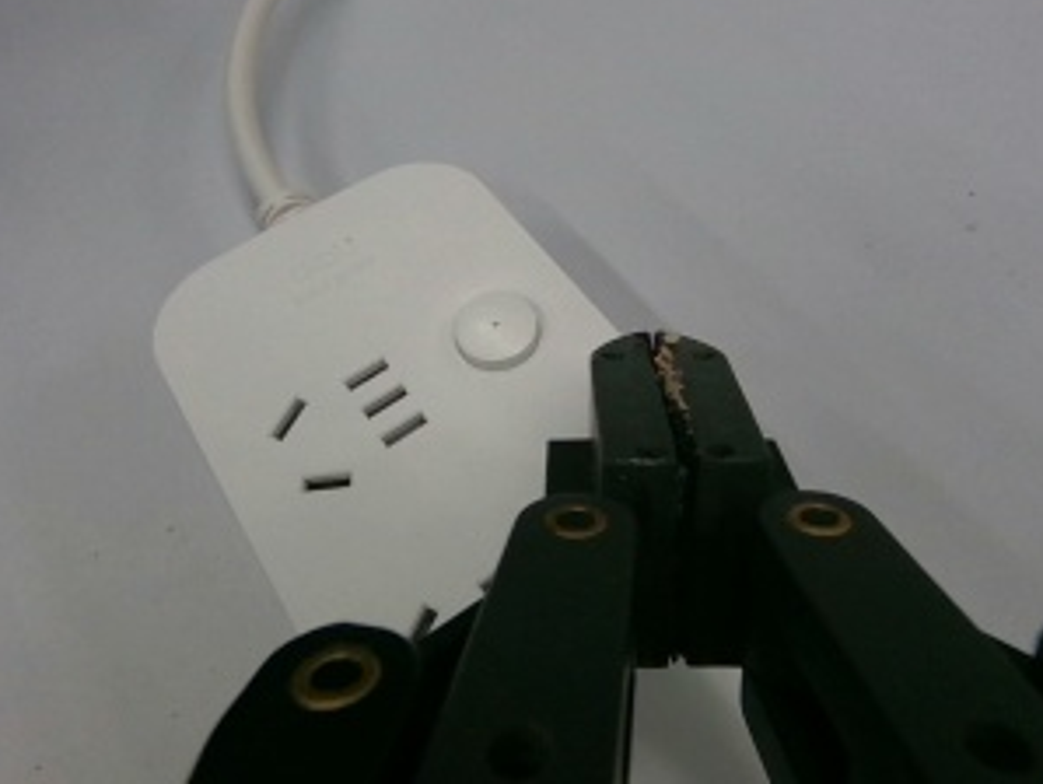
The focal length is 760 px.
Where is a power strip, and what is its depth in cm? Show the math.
Location: (372, 344)
Edges: (225, 493), (586, 300)
Size in pixels = √((586 − 225)² + (493 − 300)²) = 409 px
True size ≈ 6.6 cm
Depth = focal length × true size ÷ size in pixels = 760 × 6.6 ÷ 409 = 12.3 cm
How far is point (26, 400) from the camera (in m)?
0.16
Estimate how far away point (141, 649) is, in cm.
13.4
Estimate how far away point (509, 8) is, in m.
0.22
